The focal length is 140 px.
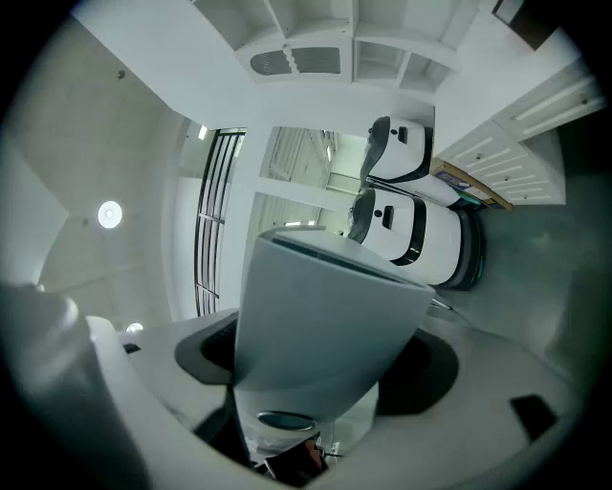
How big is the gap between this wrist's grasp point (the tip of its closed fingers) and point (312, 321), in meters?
0.059

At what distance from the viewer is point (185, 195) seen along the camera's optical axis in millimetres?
2431

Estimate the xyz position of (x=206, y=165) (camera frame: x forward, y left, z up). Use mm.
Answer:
(2337, 2051, 1509)

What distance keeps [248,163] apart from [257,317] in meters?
2.476

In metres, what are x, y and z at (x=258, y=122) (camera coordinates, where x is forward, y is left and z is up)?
(1.772, 0.762, 1.784)

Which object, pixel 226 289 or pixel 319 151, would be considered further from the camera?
pixel 319 151

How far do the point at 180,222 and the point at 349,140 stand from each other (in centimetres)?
619.0

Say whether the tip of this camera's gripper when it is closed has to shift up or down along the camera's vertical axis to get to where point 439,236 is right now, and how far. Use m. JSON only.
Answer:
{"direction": "up", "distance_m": 0.080}

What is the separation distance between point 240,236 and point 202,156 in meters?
2.086

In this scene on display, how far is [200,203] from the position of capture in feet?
8.052

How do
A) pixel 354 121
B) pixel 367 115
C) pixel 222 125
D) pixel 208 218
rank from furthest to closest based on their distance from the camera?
pixel 208 218 → pixel 222 125 → pixel 354 121 → pixel 367 115

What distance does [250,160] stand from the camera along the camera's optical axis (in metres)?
1.978

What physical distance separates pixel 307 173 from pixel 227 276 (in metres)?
3.636

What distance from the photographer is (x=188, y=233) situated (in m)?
2.558

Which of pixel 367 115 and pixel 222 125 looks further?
pixel 222 125

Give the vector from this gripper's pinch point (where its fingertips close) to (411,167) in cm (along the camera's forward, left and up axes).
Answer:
(73.5, -73.9, 57.2)

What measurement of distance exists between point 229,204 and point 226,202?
1.300 feet

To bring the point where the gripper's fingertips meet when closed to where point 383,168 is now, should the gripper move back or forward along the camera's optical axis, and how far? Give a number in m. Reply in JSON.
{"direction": "forward", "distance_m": 0.847}

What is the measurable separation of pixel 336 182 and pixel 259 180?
19.355 ft

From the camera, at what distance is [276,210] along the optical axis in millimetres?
3484

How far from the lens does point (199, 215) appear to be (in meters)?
2.513

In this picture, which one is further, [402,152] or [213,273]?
[213,273]

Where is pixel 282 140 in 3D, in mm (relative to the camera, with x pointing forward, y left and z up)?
(2410, 502, 1912)

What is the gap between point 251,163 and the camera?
1982mm

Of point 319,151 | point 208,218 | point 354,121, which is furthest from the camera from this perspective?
point 319,151

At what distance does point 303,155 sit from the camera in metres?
3.552

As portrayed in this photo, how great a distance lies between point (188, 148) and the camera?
2327 millimetres
